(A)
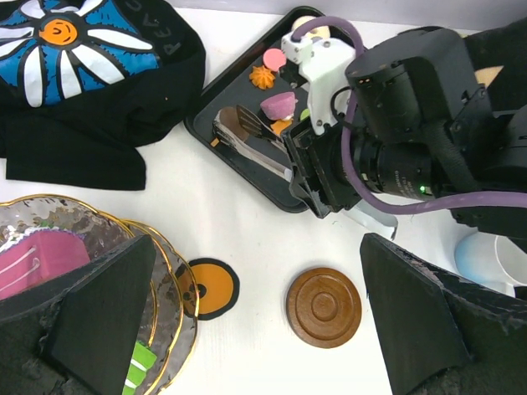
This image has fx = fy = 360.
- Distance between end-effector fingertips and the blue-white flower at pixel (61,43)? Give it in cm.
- 44.2cm
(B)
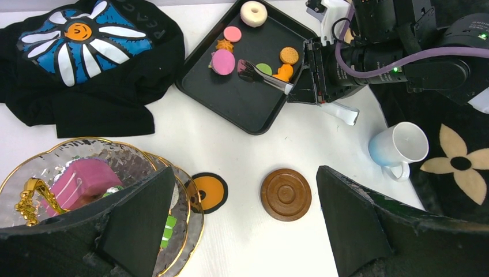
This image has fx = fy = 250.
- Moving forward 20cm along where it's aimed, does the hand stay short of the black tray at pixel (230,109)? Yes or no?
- yes
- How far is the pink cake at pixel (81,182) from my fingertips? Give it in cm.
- 16.2cm
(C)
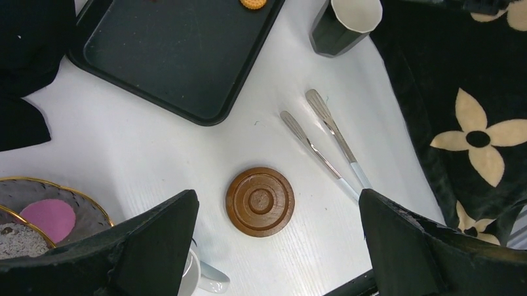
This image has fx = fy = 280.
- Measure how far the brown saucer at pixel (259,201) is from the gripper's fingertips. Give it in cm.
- 30.3cm
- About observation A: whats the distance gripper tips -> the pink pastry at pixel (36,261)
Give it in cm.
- 14.7cm
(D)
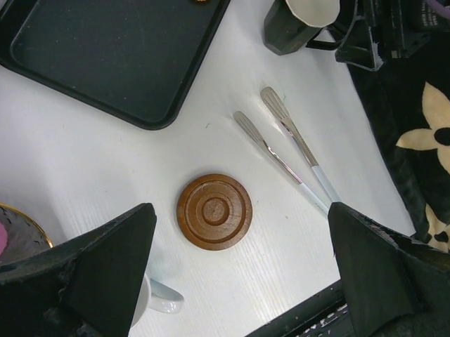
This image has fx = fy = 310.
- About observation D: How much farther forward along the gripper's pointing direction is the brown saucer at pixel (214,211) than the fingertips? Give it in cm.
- 15.0cm
